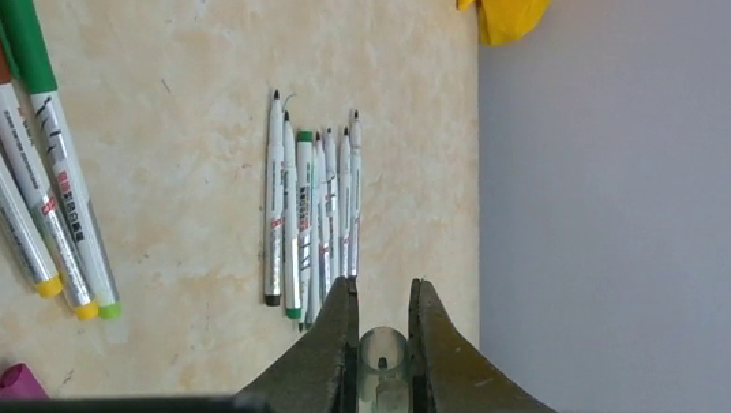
Please tell me the depth of the surface at 551,56 as seen from the camera. (in centimeters) Tell me briefly. -> That's 77.2 centimeters.
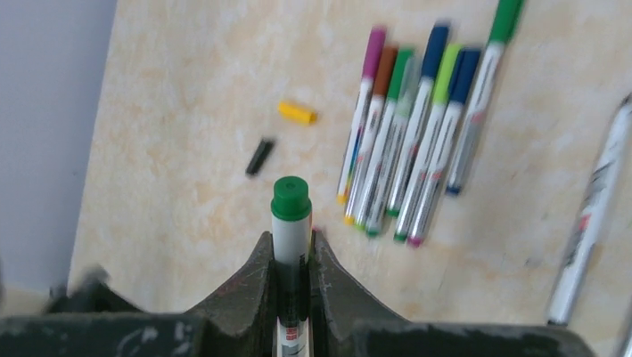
Please tell me the depth of the surface at 14,34 as seen from the camera. (in centimeters) Tell me briefly. -> That's 56.4 centimeters.
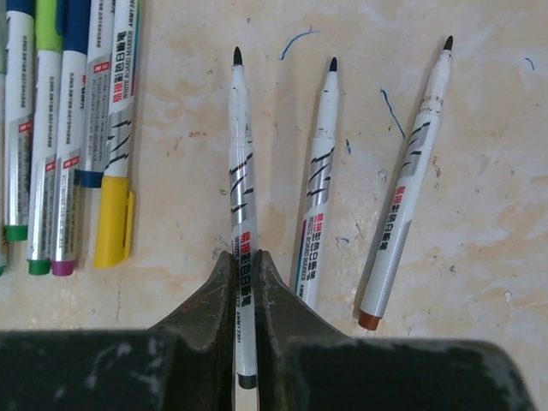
Please tell me the depth of the surface at 296,57 as seen from the camera. (in centimeters) Tell me briefly. -> That's 16.8 centimeters.
